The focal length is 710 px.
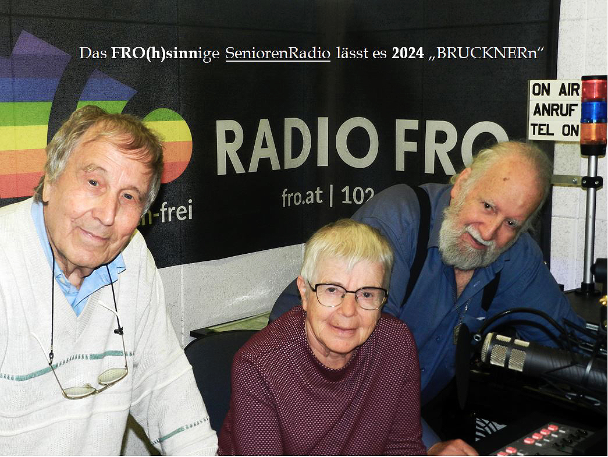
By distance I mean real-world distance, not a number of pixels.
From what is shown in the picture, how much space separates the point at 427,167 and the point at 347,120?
24.2 inches

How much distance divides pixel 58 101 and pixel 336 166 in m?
1.81

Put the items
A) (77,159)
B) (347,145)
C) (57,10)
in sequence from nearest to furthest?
(77,159) → (57,10) → (347,145)

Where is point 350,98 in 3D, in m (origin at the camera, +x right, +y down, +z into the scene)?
(0.28, -0.79, 4.26)

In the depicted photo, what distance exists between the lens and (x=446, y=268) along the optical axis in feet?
7.20

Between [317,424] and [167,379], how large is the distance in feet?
1.31

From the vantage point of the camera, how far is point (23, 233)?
154cm

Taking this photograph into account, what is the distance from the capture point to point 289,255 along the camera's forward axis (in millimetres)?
4340

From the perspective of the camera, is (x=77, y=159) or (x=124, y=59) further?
(x=124, y=59)

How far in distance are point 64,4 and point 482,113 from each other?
212 centimetres

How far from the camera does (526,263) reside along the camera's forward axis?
2273 millimetres

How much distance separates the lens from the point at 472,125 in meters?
3.77

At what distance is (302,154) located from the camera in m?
4.30

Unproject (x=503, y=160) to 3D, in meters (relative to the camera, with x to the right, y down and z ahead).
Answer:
(0.58, -0.20, 2.05)

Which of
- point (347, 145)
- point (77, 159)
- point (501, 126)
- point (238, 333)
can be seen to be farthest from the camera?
point (347, 145)

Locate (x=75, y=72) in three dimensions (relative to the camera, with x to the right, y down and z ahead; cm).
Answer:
(-102, -70, 315)

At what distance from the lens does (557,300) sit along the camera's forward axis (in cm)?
229

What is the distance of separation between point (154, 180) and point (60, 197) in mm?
213

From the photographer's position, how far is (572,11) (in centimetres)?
339

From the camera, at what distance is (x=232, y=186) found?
3910 millimetres

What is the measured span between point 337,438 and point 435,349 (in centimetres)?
53

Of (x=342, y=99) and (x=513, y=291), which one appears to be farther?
(x=342, y=99)
